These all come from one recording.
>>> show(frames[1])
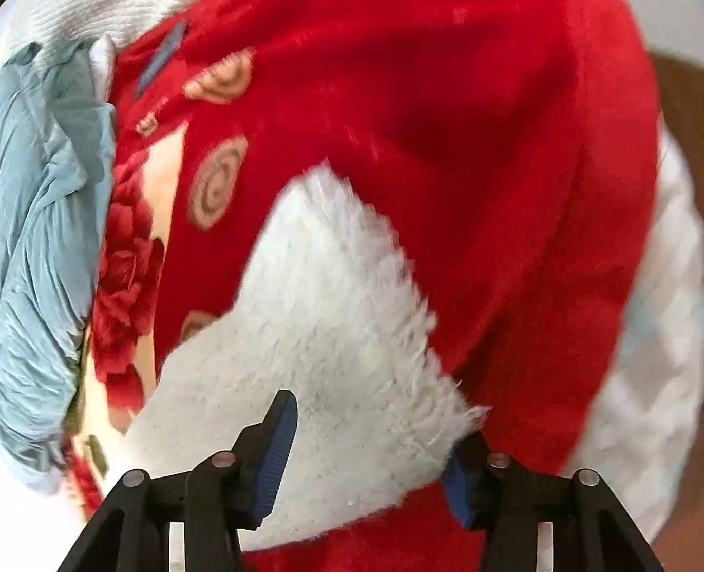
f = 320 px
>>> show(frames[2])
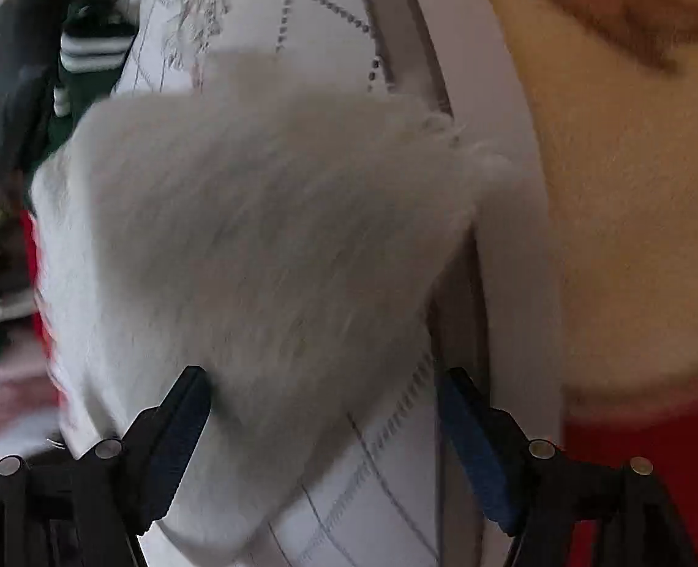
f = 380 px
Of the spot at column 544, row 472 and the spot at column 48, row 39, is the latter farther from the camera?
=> Yes.
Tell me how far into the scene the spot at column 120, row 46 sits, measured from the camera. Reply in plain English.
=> In camera coordinates, the spot at column 120, row 46 has a depth of 239 mm.
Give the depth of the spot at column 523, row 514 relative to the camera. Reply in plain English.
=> The depth at the spot at column 523, row 514 is 60 mm.
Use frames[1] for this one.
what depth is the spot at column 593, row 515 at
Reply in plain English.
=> Looking through the camera, the spot at column 593, row 515 is about 42 mm away.
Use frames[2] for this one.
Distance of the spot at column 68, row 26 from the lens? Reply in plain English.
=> The camera's distance to the spot at column 68, row 26 comes out to 219 mm.
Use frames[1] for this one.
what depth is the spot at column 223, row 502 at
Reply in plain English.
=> The z-distance from the camera to the spot at column 223, row 502 is 58 mm.
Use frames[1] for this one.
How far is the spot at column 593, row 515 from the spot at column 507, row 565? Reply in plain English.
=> A string stretched from the spot at column 593, row 515 to the spot at column 507, row 565 would measure 28 mm.
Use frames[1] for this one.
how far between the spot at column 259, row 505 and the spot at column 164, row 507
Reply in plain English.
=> In the real scene, the spot at column 259, row 505 and the spot at column 164, row 507 are separated by 27 mm, point to point.
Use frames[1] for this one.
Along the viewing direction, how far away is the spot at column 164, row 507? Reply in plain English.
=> Looking through the camera, the spot at column 164, row 507 is about 56 mm away.
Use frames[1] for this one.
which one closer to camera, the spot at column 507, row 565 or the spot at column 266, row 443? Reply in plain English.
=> The nearer to the camera, of the spot at column 507, row 565 and the spot at column 266, row 443, is the spot at column 507, row 565.
